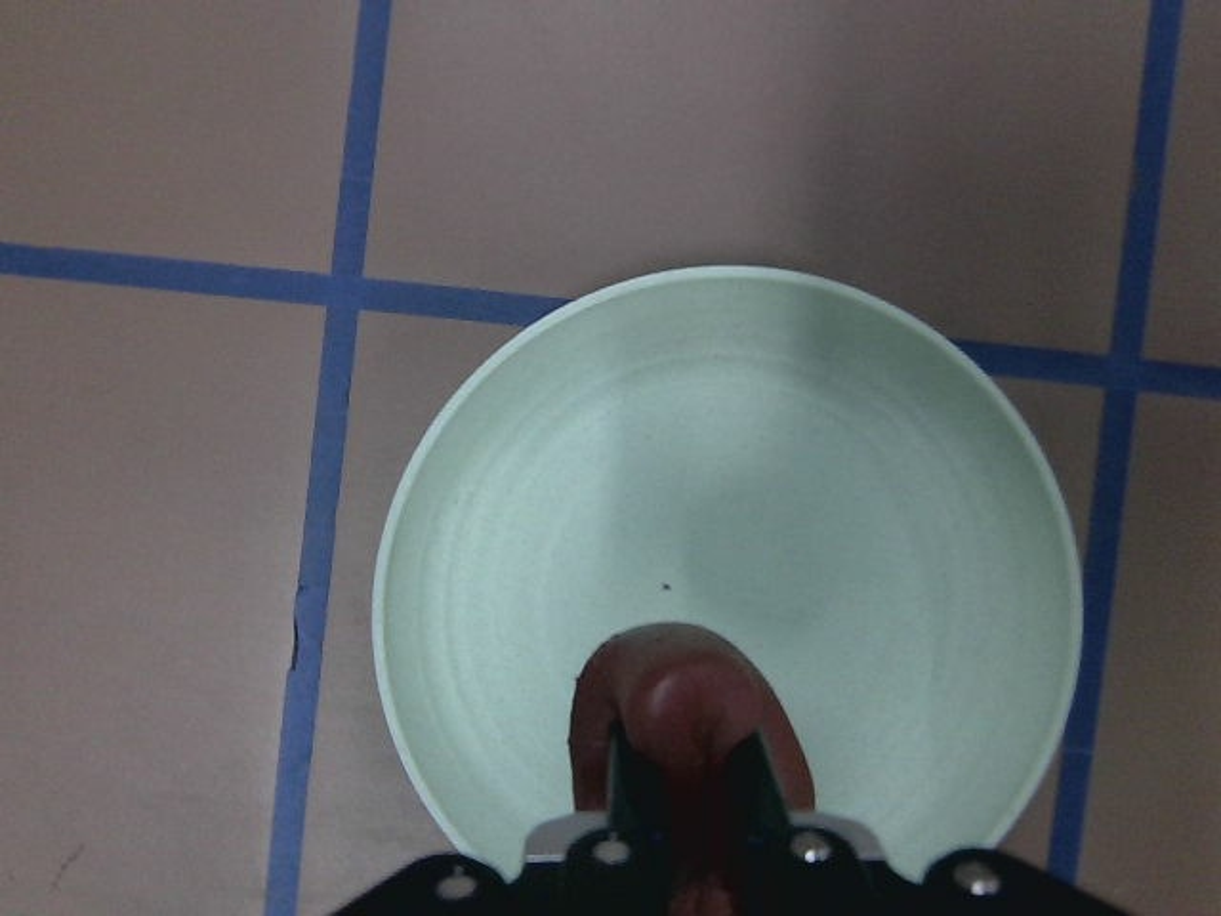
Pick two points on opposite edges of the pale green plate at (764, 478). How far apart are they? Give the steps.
Real size ≈ 19.6 cm
Edge pixels: (377, 570), (1080, 573)
Apparent size = √((1080 - 377)² + (573 - 570)²) = 703 px
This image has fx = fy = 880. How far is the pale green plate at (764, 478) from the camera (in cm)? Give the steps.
Depth = focal length · real size / apparent size = 880 · 19.6 / 703 = 24.5 cm
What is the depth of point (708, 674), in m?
0.156
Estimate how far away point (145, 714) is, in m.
0.274
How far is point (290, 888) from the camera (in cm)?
27.5
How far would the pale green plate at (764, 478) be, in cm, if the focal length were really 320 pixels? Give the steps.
Depth = focal length · real size / apparent size = 320 · 19.6 / 703 = 8.9 cm
